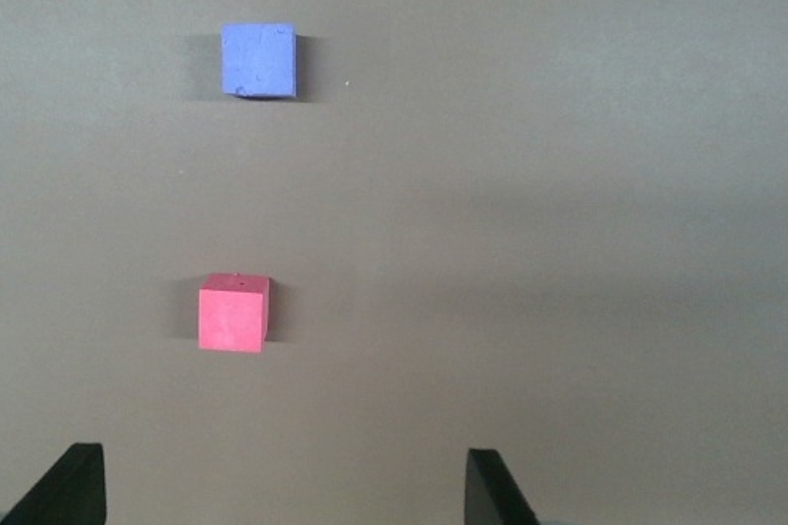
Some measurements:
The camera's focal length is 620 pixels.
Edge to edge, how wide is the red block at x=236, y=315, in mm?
66 mm
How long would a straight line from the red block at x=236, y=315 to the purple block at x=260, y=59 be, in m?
0.232 m
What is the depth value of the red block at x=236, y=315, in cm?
57.5 cm
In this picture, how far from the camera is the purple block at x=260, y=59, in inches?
20.7 in
